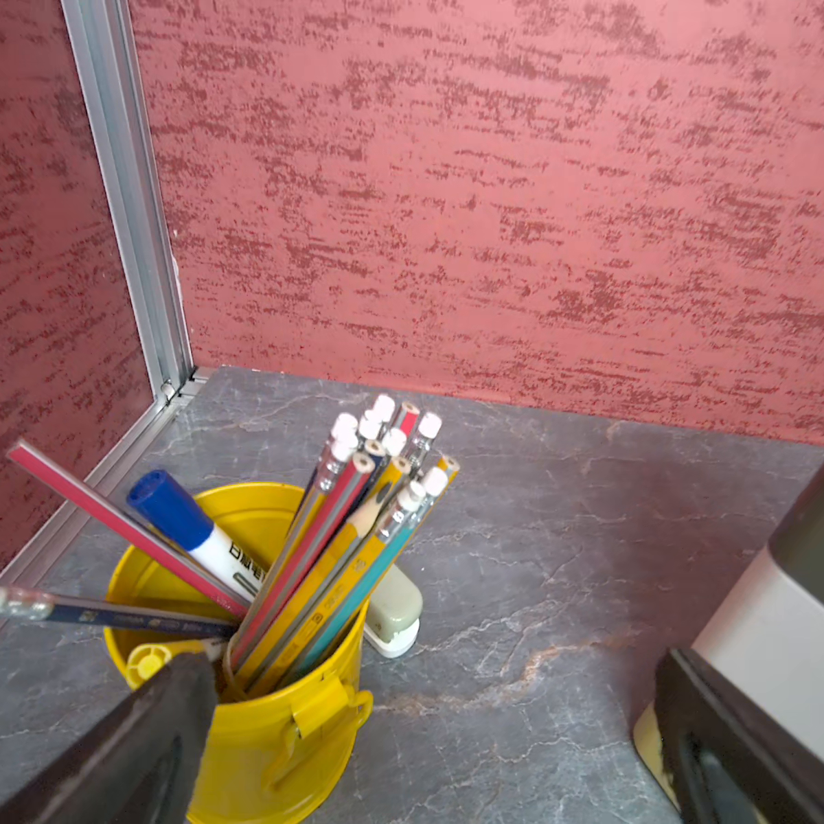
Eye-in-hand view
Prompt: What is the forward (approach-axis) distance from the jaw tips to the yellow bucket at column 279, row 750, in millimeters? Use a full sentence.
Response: Measured along the approach axis, the fingertips are short of the yellow bucket at column 279, row 750 by 31 millimeters.

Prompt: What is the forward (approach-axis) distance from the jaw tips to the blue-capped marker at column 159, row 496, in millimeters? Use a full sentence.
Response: Measured along the approach axis, the fingertips are short of the blue-capped marker at column 159, row 496 by 80 millimeters.

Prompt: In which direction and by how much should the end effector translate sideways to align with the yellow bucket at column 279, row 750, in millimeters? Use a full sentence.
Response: Measured left/right from the fingertips, the yellow bucket at column 279, row 750 sits 53 millimeters to the left.

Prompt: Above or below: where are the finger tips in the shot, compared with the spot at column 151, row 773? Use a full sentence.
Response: In the shot, the finger tips are above the spot at column 151, row 773.

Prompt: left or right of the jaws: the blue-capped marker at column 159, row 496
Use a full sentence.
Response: From the hand's current position, the blue-capped marker at column 159, row 496 is to the left.

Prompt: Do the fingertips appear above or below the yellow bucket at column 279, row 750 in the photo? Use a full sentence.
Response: In the photo, the fingertips are above the yellow bucket at column 279, row 750.

